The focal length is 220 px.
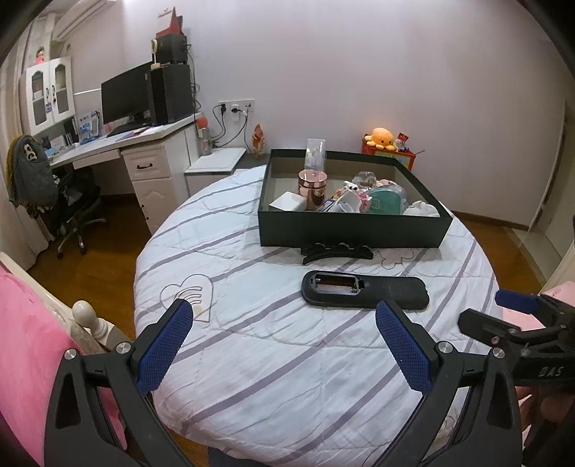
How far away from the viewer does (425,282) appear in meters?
0.234

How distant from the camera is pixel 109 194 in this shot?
1.749 m

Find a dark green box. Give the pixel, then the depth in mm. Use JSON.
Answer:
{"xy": [354, 230], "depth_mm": 268}

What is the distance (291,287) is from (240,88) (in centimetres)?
142.0

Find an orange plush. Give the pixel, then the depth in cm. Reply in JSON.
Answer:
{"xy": [383, 138], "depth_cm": 113.6}

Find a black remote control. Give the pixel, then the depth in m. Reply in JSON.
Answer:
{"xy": [365, 294], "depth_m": 0.216}

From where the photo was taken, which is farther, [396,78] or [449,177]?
[449,177]

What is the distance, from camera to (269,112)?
128.9 cm

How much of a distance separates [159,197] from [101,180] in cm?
129.2

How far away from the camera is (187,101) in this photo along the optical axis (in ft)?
3.671

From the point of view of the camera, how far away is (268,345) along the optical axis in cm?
18.4

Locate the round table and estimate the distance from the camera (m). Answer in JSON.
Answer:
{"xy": [252, 345], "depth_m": 0.182}

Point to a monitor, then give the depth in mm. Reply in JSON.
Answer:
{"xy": [126, 93], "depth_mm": 1012}

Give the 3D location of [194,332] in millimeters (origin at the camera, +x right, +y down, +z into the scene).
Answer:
(-85, 93, 188)

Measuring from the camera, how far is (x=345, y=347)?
0.180 meters

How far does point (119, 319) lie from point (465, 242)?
1.396 meters

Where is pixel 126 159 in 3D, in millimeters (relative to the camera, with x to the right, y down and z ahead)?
(-865, -430, 954)

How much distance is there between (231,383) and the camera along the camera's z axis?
6.02 inches

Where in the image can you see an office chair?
(68,201)

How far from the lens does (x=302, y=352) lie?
177 mm

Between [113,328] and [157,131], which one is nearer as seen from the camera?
[113,328]

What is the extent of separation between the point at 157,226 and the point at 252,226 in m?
1.219

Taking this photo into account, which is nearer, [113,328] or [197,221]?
[197,221]
